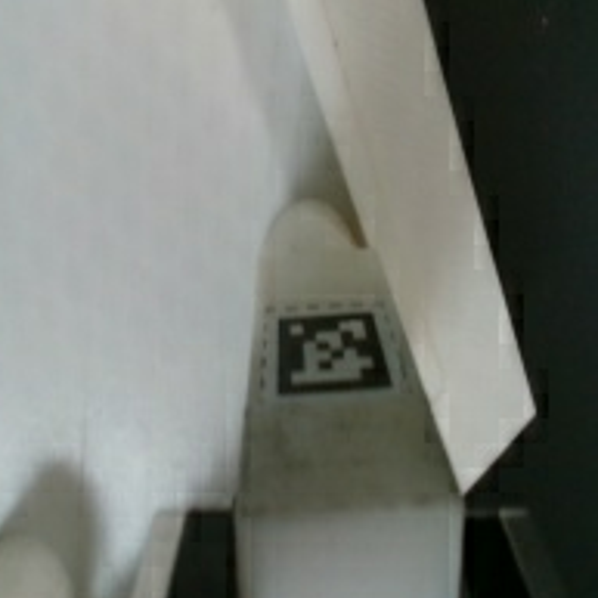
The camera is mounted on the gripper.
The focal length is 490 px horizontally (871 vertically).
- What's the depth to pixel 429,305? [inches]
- Estimated at 5.2 in.
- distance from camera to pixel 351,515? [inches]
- Roughly 2.5 in.
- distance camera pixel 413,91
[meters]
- Around 0.121 m.
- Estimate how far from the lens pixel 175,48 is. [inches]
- Depth: 5.5 in.
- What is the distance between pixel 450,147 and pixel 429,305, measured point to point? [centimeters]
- Roughly 2.4 cm.
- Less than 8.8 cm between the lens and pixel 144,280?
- No.
